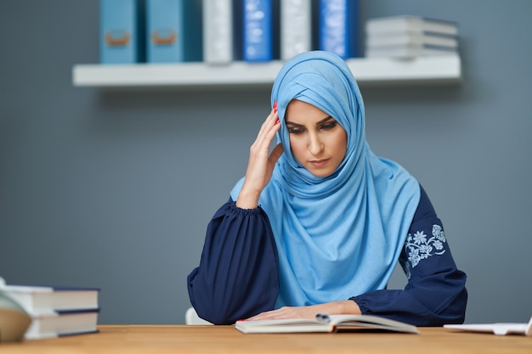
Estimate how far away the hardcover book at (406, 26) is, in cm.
293.3
